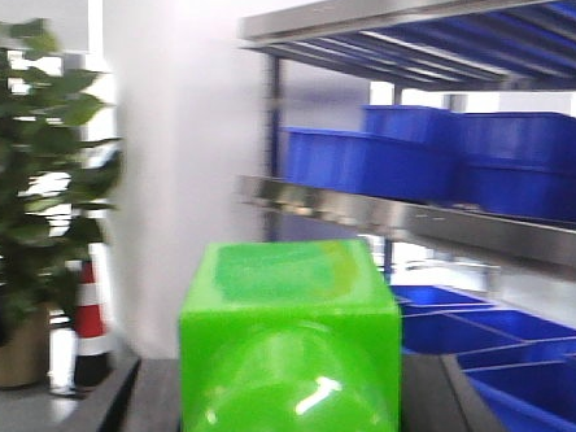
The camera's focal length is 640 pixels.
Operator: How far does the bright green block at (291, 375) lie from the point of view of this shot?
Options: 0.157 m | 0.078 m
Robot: 0.078 m
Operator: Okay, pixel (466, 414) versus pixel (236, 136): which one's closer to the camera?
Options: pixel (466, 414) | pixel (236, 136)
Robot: pixel (466, 414)
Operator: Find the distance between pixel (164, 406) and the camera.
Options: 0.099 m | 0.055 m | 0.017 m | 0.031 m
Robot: 0.099 m
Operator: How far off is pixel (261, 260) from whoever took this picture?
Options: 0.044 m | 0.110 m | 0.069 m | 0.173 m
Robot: 0.110 m
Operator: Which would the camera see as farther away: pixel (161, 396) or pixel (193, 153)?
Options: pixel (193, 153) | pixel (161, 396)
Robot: pixel (193, 153)
